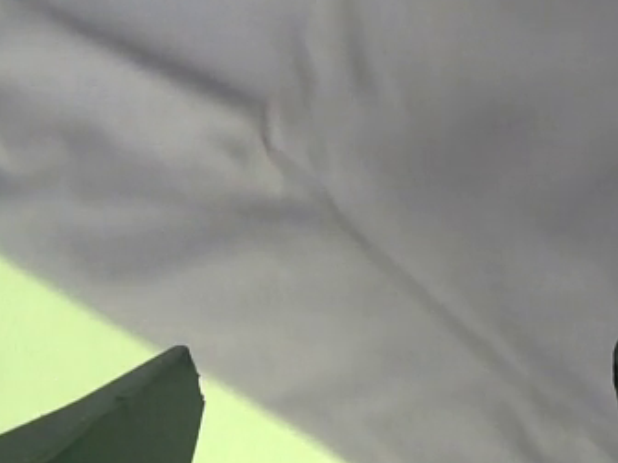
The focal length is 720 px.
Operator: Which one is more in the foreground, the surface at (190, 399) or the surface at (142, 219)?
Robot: the surface at (190, 399)
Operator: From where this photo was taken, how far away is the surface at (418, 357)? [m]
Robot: 0.229 m
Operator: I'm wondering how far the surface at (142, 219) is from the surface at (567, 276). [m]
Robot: 0.149 m
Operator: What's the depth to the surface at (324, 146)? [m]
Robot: 0.227 m
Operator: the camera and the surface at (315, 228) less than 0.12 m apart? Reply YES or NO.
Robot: NO
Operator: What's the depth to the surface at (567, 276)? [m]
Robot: 0.200 m
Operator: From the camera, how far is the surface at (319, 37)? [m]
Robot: 0.221 m
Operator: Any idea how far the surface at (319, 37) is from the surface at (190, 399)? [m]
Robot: 0.122 m
